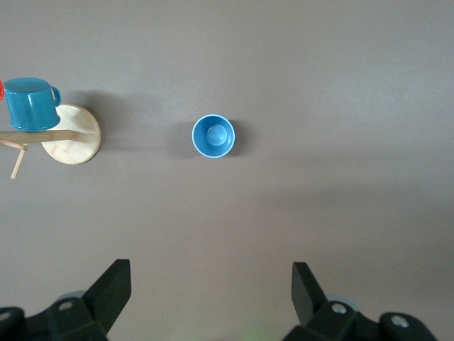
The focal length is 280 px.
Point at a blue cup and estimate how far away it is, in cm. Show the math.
Location: (33, 99)
Edge pixels: (30, 77), (37, 130)
Size in pixels = sqrt((37 - 30)^2 + (130 - 77)^2) = 53 px
Physical size ≈ 8.8 cm
Distance from the camera = focal length * physical size / size in pixels = 280 * 8.8 / 53 = 46.5 cm
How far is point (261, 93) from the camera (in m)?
0.590
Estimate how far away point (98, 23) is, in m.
0.565
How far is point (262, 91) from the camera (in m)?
0.589
